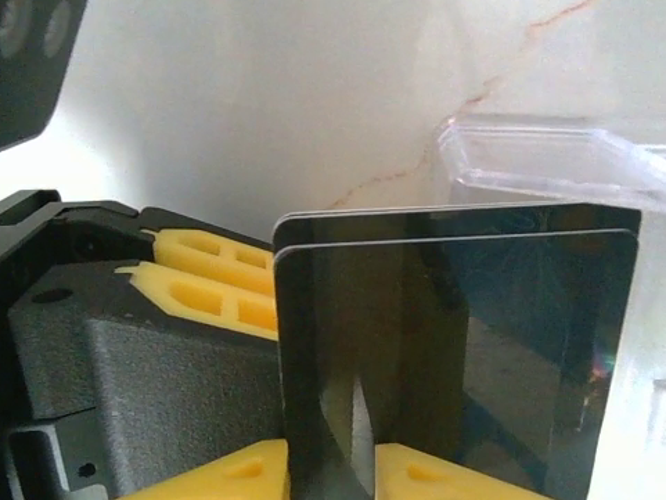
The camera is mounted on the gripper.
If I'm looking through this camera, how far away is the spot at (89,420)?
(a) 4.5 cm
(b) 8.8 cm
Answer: b
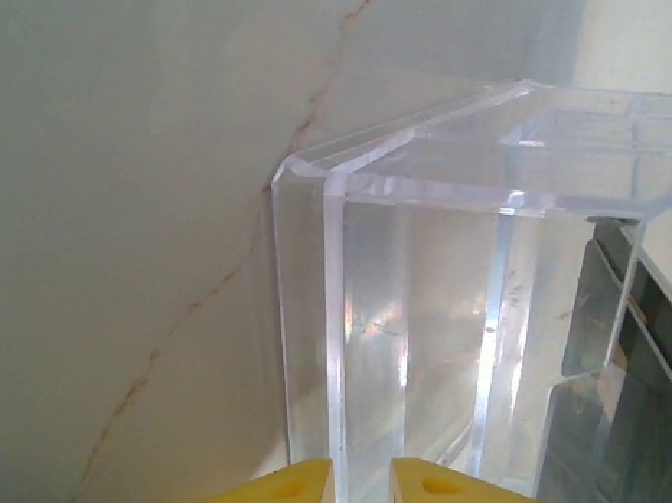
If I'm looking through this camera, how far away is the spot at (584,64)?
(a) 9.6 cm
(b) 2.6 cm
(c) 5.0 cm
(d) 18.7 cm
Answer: d
